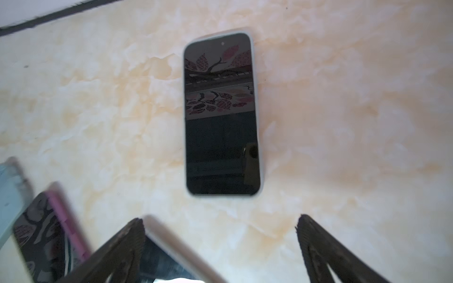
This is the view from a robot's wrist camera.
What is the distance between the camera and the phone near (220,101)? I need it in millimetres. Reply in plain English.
The z-distance from the camera to the phone near (220,101) is 155 millimeters.

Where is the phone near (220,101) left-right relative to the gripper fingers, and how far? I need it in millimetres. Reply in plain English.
To be in line with the phone near (220,101), the fingertips should slide 3 millimeters to the right.

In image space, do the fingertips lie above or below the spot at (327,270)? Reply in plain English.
In the 2D image, the fingertips are above the spot at (327,270).

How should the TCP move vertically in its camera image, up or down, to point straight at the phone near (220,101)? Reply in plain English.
Aiming the end effector at the phone near (220,101) requires, in the camera image, a move up.

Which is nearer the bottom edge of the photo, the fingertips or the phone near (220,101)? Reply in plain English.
The fingertips are nearer the bottom of the photo than the phone near (220,101).

